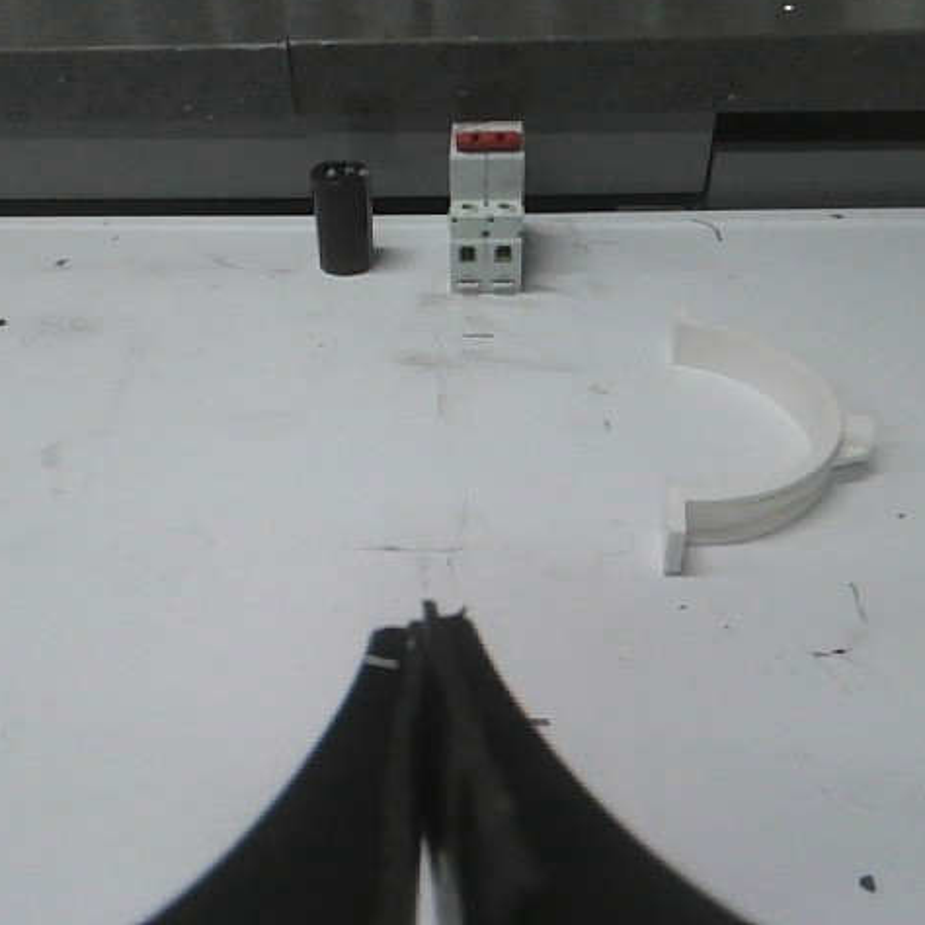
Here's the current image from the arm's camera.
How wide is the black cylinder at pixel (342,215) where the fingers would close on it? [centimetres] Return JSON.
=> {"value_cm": 2.8}
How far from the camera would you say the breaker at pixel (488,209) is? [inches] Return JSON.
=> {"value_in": 17.9}
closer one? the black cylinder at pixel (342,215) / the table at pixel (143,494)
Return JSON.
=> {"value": "table"}
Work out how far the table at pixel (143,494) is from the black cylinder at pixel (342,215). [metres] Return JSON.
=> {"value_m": 0.187}
